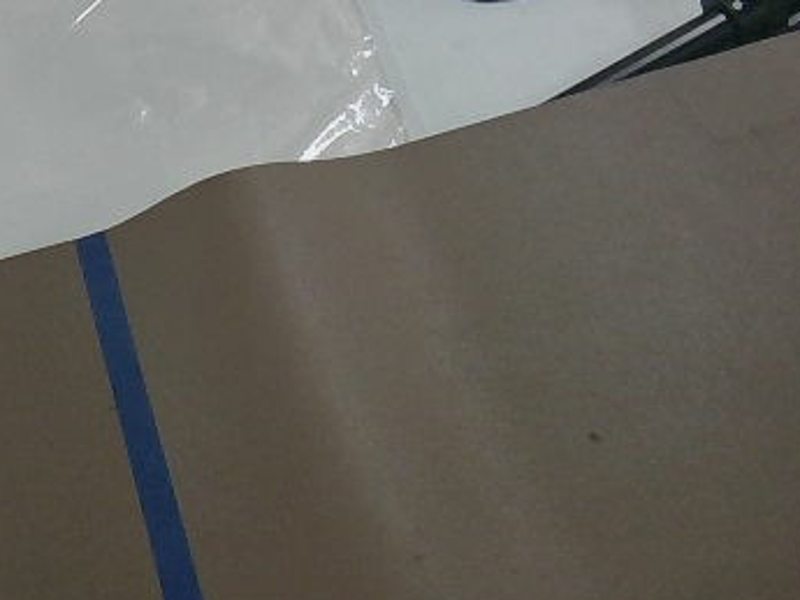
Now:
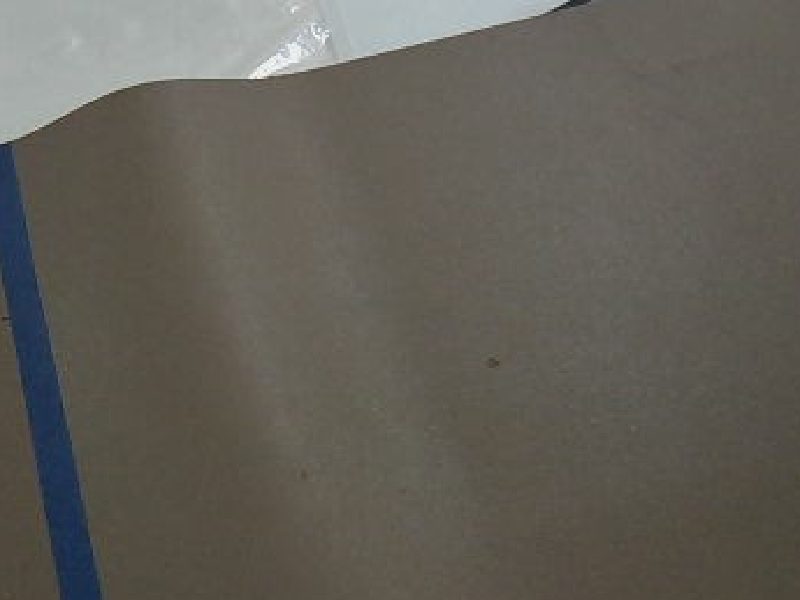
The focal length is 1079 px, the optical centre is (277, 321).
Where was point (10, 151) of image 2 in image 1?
[105, 241]
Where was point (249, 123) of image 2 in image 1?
[336, 205]
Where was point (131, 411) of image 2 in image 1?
[241, 498]
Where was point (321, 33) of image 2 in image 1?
[384, 93]
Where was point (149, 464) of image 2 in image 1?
[263, 551]
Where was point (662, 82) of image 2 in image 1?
[741, 146]
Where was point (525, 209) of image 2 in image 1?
[614, 281]
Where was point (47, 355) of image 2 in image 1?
[156, 445]
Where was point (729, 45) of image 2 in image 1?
out of view
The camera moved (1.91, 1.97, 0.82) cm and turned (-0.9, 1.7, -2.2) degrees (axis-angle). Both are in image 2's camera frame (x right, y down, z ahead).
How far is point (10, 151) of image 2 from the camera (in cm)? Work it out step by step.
In image 1: (105, 241)
Lens distortion: small
With the camera's turn undone = (105, 241) rotated by (0.9, -1.7, 2.2) degrees = (75, 216)
Shift in x = 75 − 10 = 65 px
Pixels from centre = 75 − 277 = -202 px
Depth = (focal length × move right − pixels from centre × move ahead) / shift = (1079 × 1.91 − (-202) × 0.82) / 65 = (2060.89 − (-165.64)) / 65 = 2226.53 / 65 = 34.3 cm
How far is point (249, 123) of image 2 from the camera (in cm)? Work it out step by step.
In image 1: (336, 205)
Lens distortion: small
With the camera's turn undone = (336, 205) rotated by (0.9, -1.7, 2.2) degrees = (309, 190)
Shift in y = 190 − 123 = 67 px
Pixels from centre = 190 − 321 = -131 px
Depth = (focal length × move down − pixels from centre × move ahead) / shift = (1079 × 1.97 − (-131) × 0.82) / 67 = (2125.63 − (-107.42)) / 67 = 2233.05 / 67 = 33.3 cm
